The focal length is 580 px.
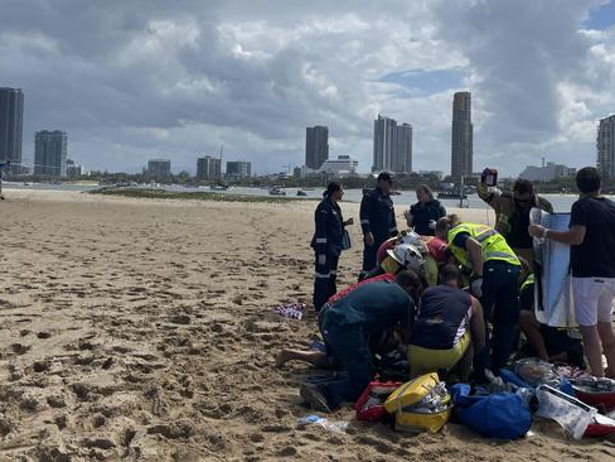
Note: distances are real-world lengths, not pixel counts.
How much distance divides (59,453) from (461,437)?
2.51 metres

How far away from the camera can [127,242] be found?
15.2m

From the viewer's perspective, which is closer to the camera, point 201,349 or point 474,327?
point 474,327

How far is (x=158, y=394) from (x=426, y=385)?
2.03m

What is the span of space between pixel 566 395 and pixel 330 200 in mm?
4126

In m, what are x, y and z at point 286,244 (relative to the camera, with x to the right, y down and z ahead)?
(-0.56, 0.36, 15.87)

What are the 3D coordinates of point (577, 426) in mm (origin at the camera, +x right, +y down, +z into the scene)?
(1827, 1316, 3852)

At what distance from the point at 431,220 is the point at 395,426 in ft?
13.7

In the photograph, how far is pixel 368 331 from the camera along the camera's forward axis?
466 centimetres

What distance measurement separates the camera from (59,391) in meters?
4.48

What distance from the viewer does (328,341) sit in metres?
4.78

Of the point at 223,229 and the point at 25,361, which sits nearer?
the point at 25,361

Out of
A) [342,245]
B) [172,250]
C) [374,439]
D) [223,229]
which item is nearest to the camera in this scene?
[374,439]

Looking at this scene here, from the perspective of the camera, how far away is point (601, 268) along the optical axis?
467 centimetres

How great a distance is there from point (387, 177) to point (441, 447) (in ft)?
15.9

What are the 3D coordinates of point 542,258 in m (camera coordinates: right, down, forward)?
(2.08, 0.24, 5.05)

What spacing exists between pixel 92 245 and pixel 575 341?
1180cm

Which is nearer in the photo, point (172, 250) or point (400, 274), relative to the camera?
point (400, 274)

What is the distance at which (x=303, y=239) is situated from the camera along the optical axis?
56.8ft

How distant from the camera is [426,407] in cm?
390

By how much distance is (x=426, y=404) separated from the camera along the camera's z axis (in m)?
3.90

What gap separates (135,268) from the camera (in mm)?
10812

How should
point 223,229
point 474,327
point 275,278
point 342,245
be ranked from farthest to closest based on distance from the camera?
point 223,229, point 275,278, point 342,245, point 474,327
